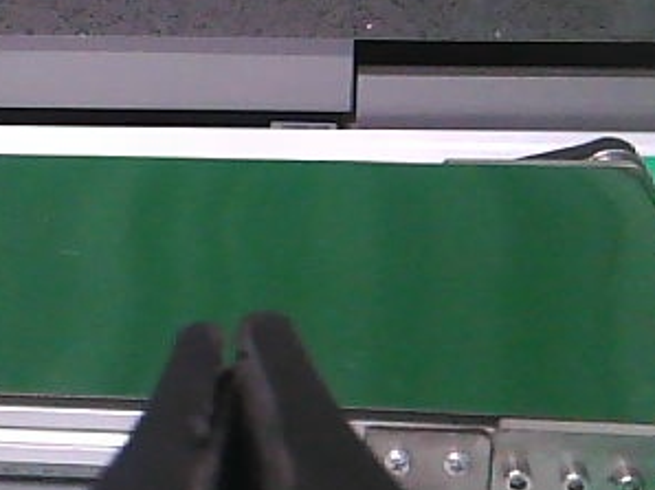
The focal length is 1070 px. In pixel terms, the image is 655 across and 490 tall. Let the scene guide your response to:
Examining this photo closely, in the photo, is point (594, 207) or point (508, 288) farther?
point (594, 207)

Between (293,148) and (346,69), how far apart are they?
0.186 ft

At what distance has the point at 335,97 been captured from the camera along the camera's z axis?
24.74 inches

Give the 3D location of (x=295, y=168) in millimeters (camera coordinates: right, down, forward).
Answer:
(-13, -31, 433)

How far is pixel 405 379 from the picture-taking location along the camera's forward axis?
1.044 ft

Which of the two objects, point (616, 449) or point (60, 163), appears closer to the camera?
point (616, 449)

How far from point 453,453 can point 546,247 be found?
107mm

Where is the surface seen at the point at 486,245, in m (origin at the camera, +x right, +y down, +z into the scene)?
(0.055, 0.000, 0.384)

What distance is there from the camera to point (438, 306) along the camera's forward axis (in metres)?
0.351

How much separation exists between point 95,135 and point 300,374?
1.773ft

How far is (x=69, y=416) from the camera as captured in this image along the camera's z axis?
312 millimetres

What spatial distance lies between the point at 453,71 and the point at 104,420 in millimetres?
377

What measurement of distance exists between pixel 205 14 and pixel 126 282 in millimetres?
263

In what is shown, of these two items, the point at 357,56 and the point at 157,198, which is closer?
the point at 157,198

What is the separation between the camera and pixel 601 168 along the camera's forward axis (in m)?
0.435

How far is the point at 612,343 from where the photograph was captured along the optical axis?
33.5 centimetres

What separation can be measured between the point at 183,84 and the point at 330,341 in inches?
12.80

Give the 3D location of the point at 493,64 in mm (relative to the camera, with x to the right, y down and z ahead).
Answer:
(98, -107, 640)

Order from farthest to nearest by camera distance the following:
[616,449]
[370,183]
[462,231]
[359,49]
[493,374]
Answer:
1. [359,49]
2. [370,183]
3. [462,231]
4. [493,374]
5. [616,449]

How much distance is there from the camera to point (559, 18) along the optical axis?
0.587m

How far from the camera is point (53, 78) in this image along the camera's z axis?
619mm

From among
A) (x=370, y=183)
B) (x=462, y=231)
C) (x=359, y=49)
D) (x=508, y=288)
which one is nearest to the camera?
(x=508, y=288)

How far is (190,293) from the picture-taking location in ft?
1.173
